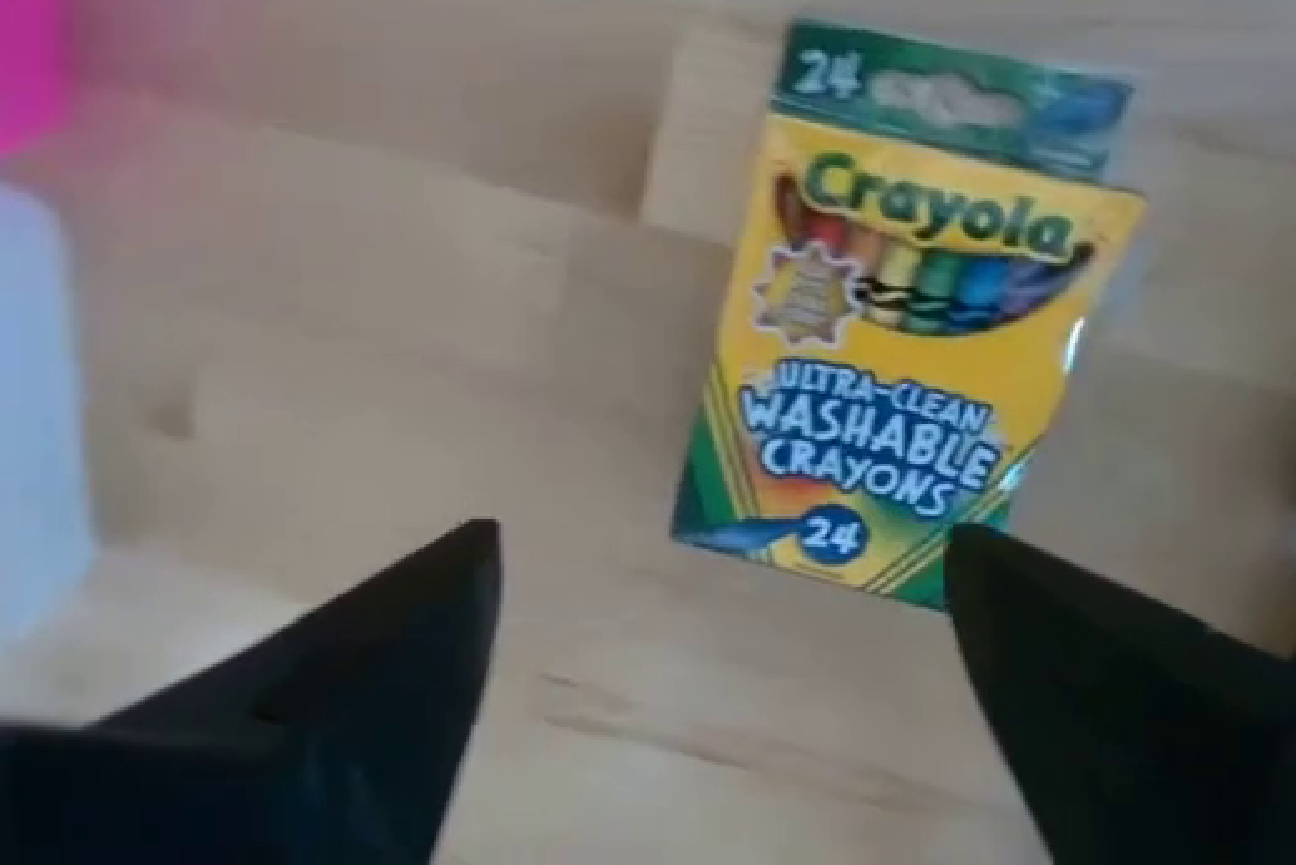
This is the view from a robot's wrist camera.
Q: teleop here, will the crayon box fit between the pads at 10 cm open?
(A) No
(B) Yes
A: (B) Yes
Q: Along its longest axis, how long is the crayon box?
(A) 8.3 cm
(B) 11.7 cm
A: (B) 11.7 cm
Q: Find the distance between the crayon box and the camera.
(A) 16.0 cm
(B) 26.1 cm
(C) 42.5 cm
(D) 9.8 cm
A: (A) 16.0 cm
